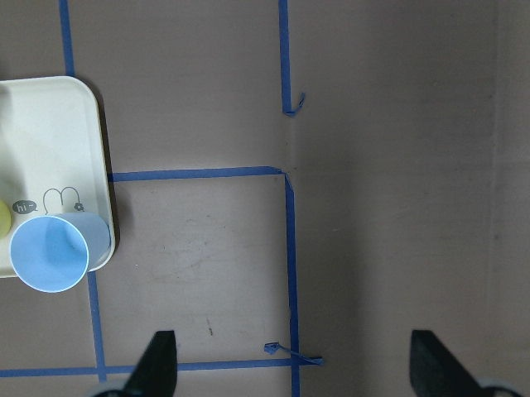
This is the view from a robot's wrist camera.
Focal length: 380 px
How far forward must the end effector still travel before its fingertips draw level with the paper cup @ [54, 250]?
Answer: Roughly 10.4 in ahead of the tips.
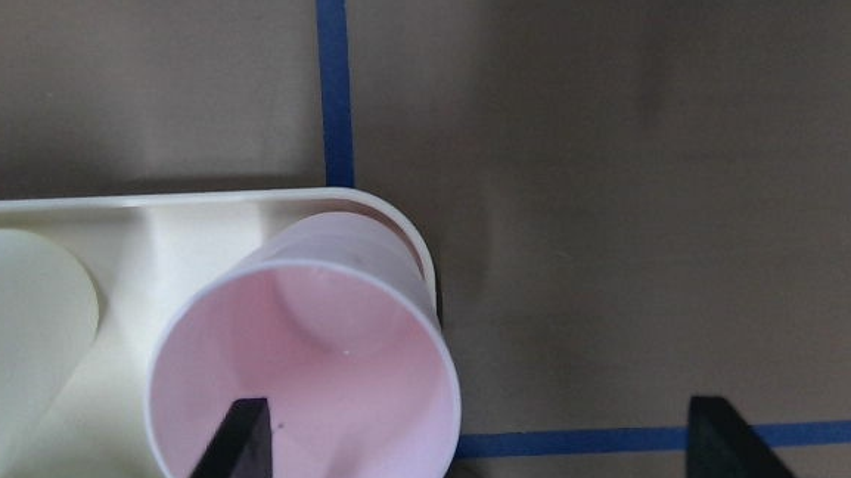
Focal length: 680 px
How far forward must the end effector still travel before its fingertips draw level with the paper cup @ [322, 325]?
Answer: Roughly 3.5 in ahead of the tips.
